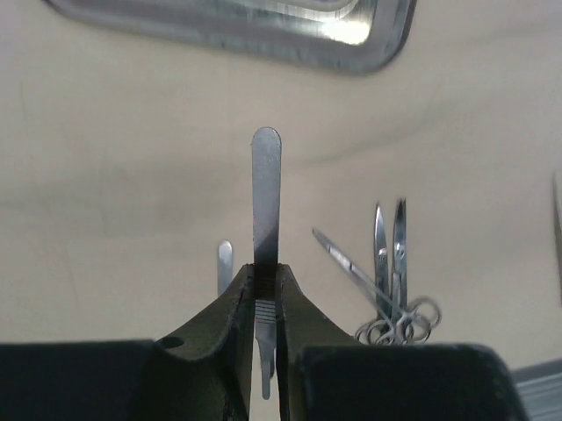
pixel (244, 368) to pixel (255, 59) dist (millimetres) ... 204
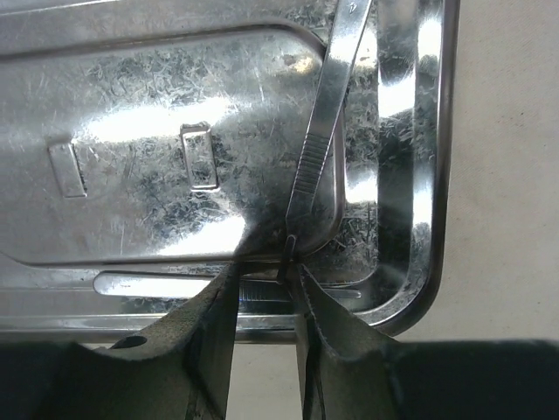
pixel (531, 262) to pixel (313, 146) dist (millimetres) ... 98
